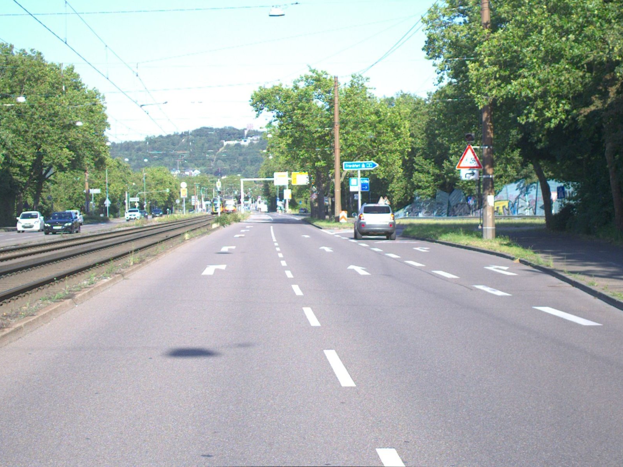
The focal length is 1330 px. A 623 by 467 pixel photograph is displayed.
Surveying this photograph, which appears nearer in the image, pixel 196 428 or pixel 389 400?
pixel 196 428

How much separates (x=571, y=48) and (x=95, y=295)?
94.1 feet

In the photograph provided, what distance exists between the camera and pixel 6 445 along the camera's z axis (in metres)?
8.31

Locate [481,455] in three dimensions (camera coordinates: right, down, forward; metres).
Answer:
(1.04, 1.35, 8.15)

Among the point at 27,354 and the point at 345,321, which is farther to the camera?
the point at 345,321

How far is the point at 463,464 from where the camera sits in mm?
7826

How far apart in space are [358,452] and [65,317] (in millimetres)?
10141

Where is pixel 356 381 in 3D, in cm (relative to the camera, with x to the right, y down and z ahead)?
(39, 126, 1144)

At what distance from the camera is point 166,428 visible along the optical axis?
29.2 feet

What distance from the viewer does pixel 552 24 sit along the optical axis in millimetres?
52845

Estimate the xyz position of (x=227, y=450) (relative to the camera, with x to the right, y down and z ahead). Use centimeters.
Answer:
(-51, 132, 816)

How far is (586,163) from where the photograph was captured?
217 ft

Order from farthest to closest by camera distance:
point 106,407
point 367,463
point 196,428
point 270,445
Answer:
1. point 106,407
2. point 196,428
3. point 270,445
4. point 367,463

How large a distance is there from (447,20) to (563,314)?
58.1 metres

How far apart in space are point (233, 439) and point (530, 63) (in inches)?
1727

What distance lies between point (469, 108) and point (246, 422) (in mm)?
59015

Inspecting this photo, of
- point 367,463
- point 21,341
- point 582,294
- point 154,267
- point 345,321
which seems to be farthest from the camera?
point 154,267

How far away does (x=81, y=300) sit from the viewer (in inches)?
785

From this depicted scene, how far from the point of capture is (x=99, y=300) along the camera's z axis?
811 inches

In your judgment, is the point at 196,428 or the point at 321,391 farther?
the point at 321,391

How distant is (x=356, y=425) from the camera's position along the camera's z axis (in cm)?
925

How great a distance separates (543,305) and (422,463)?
495 inches

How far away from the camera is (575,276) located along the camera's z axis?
91.9ft
